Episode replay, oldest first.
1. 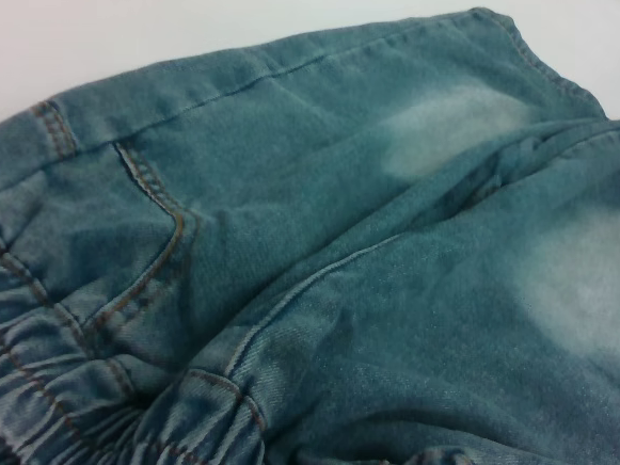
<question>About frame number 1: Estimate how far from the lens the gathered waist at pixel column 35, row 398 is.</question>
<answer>199 mm</answer>
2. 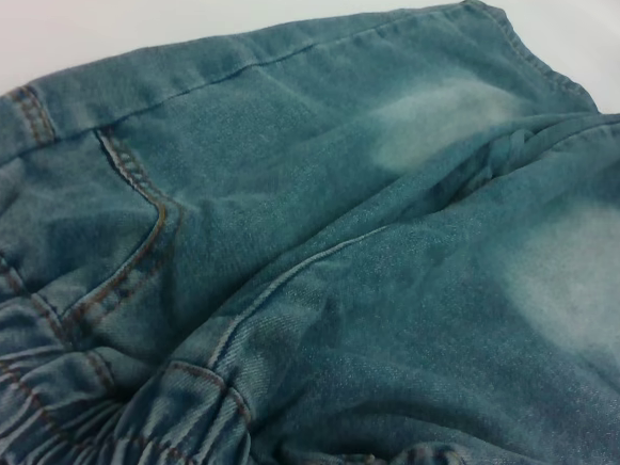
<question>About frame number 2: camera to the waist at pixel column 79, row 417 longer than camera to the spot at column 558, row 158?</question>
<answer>no</answer>
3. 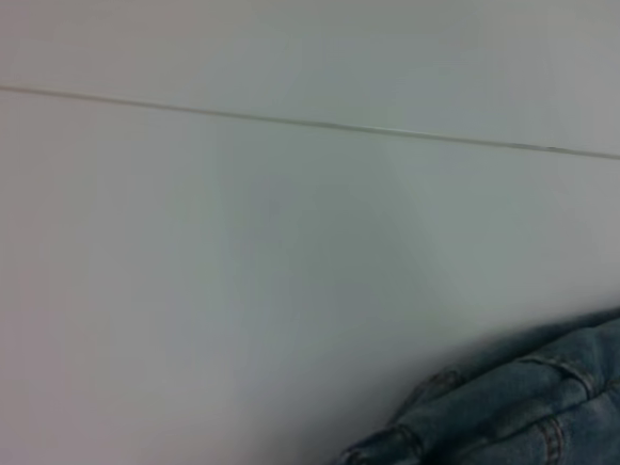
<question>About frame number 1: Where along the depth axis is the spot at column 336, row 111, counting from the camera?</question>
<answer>368 mm</answer>
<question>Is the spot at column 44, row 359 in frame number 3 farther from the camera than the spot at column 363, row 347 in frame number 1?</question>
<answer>no</answer>
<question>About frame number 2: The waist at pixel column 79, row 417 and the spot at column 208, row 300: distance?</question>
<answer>66 mm</answer>
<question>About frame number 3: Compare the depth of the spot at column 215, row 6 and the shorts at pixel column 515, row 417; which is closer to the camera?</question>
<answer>the shorts at pixel column 515, row 417</answer>
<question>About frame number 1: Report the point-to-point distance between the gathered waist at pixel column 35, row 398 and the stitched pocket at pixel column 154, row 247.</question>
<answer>70 mm</answer>
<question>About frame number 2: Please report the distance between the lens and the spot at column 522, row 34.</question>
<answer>549 mm</answer>
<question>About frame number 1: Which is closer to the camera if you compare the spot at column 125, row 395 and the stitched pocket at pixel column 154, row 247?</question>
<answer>the spot at column 125, row 395</answer>
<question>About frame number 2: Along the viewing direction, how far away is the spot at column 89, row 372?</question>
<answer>204 mm</answer>
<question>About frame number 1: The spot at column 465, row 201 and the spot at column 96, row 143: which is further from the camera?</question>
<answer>the spot at column 465, row 201</answer>
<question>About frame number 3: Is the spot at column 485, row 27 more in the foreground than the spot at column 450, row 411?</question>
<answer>no</answer>
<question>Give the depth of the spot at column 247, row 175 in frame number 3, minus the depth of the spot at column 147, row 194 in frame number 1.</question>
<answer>42 mm</answer>
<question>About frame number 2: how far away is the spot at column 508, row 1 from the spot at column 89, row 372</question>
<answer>510 mm</answer>
